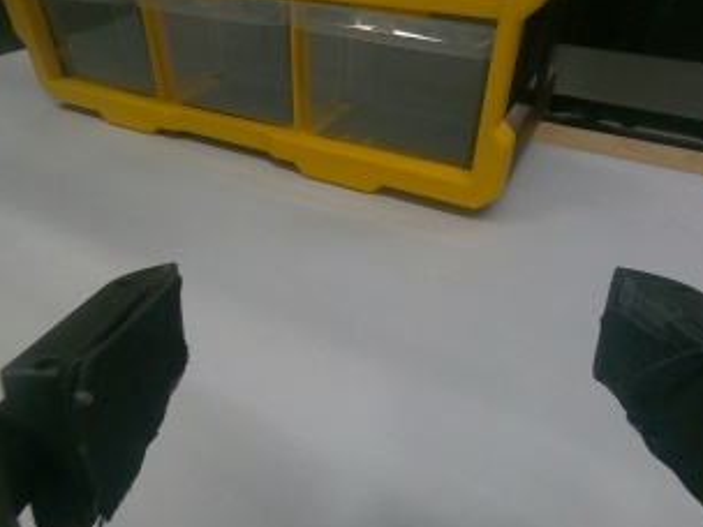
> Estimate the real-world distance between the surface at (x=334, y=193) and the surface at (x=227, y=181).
~72 mm
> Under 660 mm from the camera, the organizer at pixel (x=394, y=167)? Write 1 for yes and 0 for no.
1
